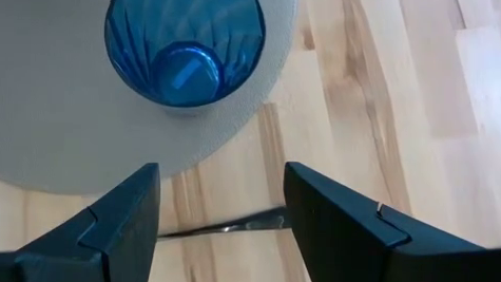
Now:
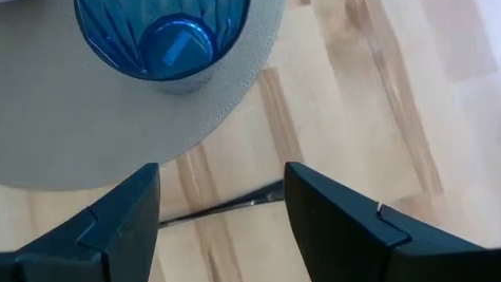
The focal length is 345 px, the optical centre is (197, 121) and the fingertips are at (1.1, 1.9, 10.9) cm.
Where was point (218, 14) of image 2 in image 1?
[230, 48]
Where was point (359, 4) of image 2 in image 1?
[357, 56]
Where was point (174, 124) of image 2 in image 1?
[174, 144]
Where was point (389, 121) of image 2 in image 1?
[374, 167]
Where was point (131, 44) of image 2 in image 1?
[144, 63]
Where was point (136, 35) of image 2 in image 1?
[150, 55]
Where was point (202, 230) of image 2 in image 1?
[187, 249]
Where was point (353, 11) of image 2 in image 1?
[352, 61]
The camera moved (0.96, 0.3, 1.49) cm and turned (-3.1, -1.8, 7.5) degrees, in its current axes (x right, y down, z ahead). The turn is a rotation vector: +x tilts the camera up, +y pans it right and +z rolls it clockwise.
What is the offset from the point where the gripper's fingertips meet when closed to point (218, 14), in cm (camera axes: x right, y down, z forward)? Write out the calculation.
In image 1: (230, 48)
Lens distortion: small
With the camera's turn undone = (230, 48) rotated by (3.1, 1.8, -7.5) degrees = (230, 24)
Parallax in x = 230 - 218 = 12 px
Pixels from centre = 230 - 197 = 33 px
Depth = (focal length × move right - pixels from centre × move ahead) / parallax = (345 × 0.96 - 33 × 1.49) / 12 = (331.2 - 49.17) / 12 = 282.03 / 12 = 23.5 cm
Right of the camera = (x - centre x) × depth / focal length = (218 - 197) × 23.5 / 345 = 1.4 cm
Down from the camera = (y - centre y) × depth / focal length = (14 - 121) × 23.5 / 345 = -7.3 cm
From the fingertips = (right, down, depth) - fingertips = (1.4, -7.3, 23.5) - (1.1, 1.9, 10.9) = (0.3, -9.2, 12.6) cm
Is that point where the fingertips would close? no
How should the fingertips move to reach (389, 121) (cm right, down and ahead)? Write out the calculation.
In image 1: (374, 167)
Lens distortion: small
With the camera's turn undone = (374, 167) rotated by (3.1, 1.8, -7.5) degrees = (391, 124)
Parallax in y = 124 - 121 = 3 px, too small to triangulate
Estimated depth ≈ 27.4 cm
Right of the camera ≈ 15.4 cm
Down from the camera ≈ 0.0 cm
From the fingertips = (right, down, depth) - fingertips = (15.4, 0.0, 27.4) - (1.1, 1.9, 10.9) = (14.3, -1.9, 16.5) cm
Is that point where the fingertips would close? no
